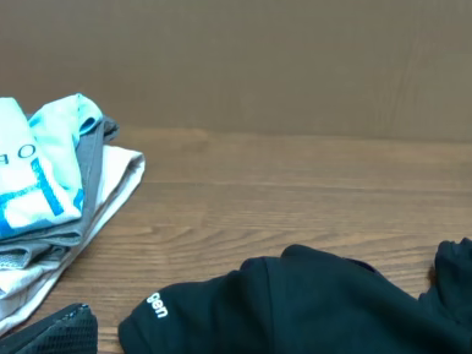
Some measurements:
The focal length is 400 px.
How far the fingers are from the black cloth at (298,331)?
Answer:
126 mm
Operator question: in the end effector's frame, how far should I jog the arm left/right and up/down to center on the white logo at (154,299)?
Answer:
93 mm left, 122 mm down
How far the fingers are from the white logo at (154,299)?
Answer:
210 mm
